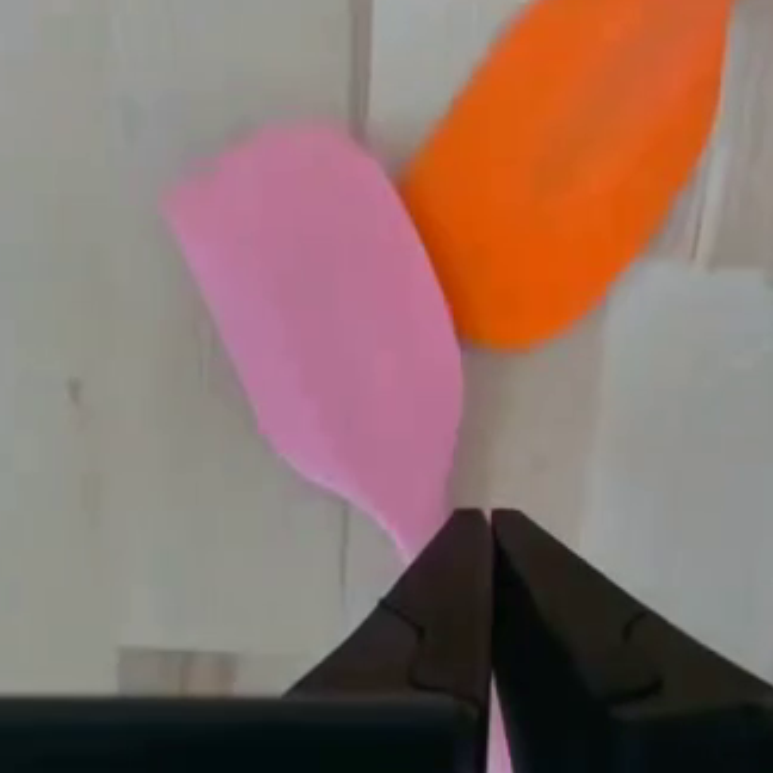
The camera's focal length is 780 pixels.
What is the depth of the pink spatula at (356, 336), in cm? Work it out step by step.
Actual size ≈ 3.7 cm
Endpoints: (245, 386), (444, 298)
Apparent size = √((444 − 245)² + (386 − 298)²) = 218 px
Distance = focal length × actual size / apparent size = 780 × 3.7 / 218 = 13.2 cm
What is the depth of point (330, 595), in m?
0.145
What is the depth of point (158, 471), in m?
0.139
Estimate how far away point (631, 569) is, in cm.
14.6
